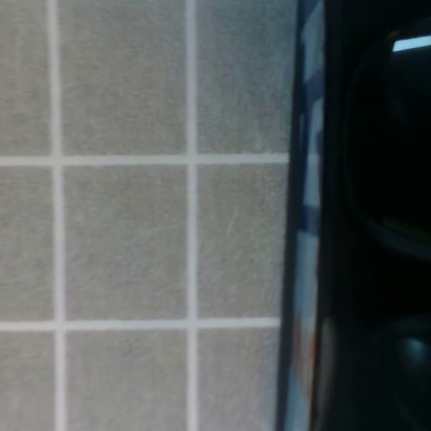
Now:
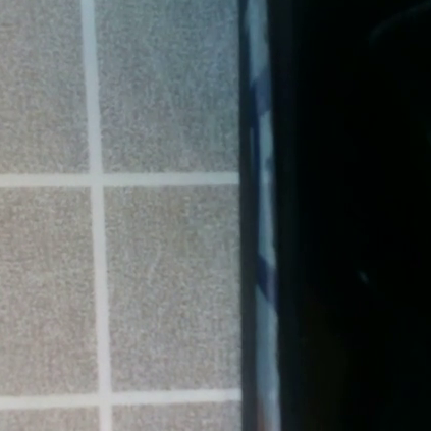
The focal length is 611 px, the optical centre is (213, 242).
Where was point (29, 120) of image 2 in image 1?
[144, 115]
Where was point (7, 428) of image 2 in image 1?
[120, 344]
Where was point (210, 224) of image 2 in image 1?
[274, 192]
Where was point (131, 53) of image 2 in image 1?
[220, 67]
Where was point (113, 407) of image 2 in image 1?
[198, 329]
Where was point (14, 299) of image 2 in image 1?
[129, 246]
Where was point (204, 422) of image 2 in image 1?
[266, 342]
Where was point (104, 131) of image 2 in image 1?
[198, 124]
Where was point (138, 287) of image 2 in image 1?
[219, 240]
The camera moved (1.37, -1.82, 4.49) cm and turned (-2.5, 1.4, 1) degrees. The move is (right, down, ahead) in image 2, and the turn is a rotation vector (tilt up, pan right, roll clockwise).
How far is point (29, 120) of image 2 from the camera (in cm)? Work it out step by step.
Match in image 1: (144, 115)
Lens distortion: small
Without the rotation = (144, 115) rotated by (2.5, -1.4, -1) degrees = (126, 88)
Shift in x = 126 - 29 = 97 px
Pixels from centre = 126 - 213 = -87 px
Depth = (focal length × move right - pixels from centre × move ahead) / shift = (611 × 1.37 - (-87) × 4.49) / 97 = (837.07 - (-390.63)) / 97 = 1227.7 / 97 = 12.7 cm
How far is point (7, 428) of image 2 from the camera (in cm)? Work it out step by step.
Match in image 1: (120, 344)
Lens distortion: small
Without the rotation = (120, 344) rotated by (2.5, -1.4, -1) degrees = (107, 319)
Shift in y = 319 - 428 = -109 px
Pixels from centre = 319 - 242 = 77 px
Depth = (focal length × move down - pixels from centre × move ahead) / shift = (611 × (-1.82) - 77 × 4.49) / (-109) = (-1112.02 - 345.73) / (-109) = -1457.75 / (-109) = 13.4 cm
